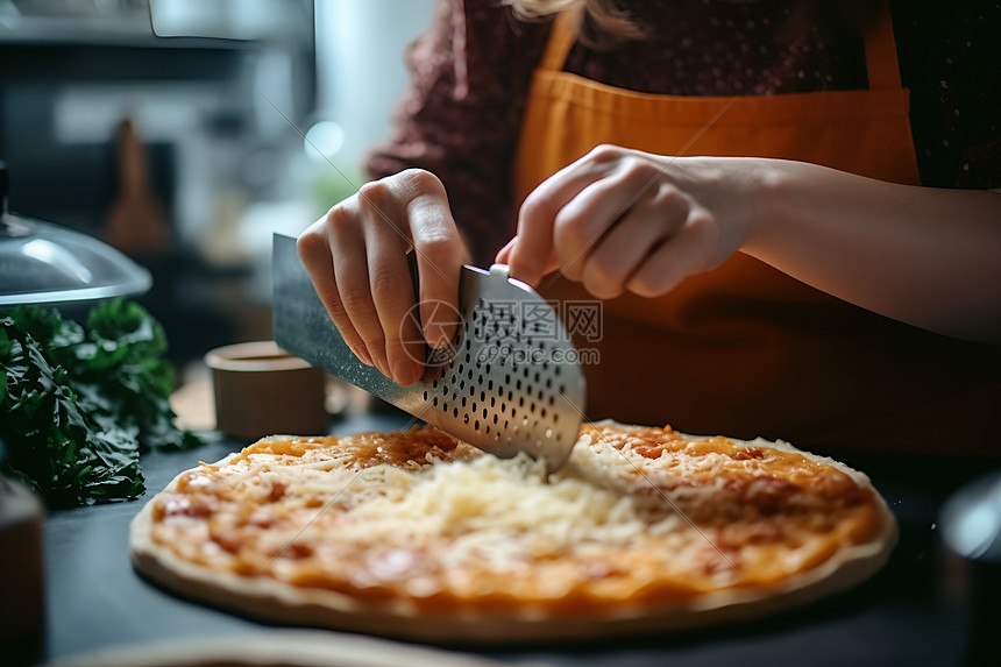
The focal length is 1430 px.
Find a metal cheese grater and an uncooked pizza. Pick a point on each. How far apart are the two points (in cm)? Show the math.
Metal cheese grater: pixel (468, 376), depth ≈ 66.0 cm
Uncooked pizza: pixel (510, 533), depth ≈ 57.3 cm
Difference in the image plane ≈ 6.3 cm
Depth difference = 66.0 − 57.3 = 8.7 cm
Distance = √(difference in the image plane² + depth difference²) = √(6.3² + 8.7²) = 10.7 cm
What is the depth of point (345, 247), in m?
0.682
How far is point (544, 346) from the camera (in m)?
0.612
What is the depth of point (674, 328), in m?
0.816
